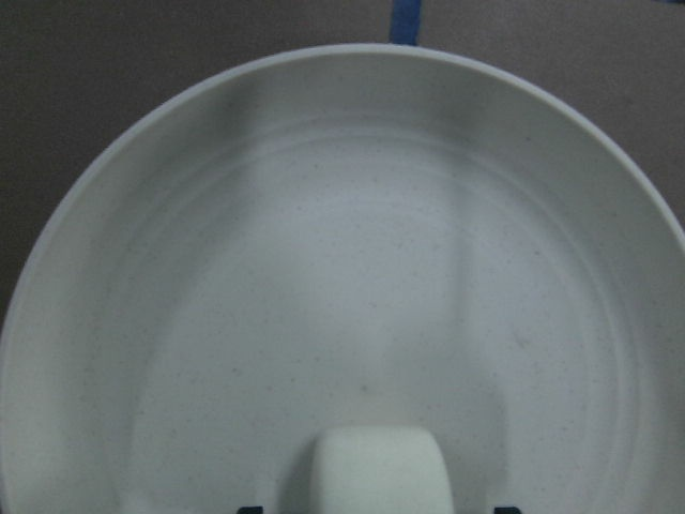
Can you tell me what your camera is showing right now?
A large pale, round dish with a whitish, rounded block-like object at the bottom of the view sits on a dark surface, with a bit of blue strip at the top.
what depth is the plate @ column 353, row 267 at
16.4cm
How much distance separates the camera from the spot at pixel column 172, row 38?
16.9cm
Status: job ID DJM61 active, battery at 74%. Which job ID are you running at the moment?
The active job ID is DJM61.
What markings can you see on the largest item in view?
It has small dark speckles and faint concentric rings.
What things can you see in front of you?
Round dish, pale block-like object, blue strip, dark gripper tips
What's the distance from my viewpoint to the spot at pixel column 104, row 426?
15.5cm
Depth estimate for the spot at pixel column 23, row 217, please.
16.4cm
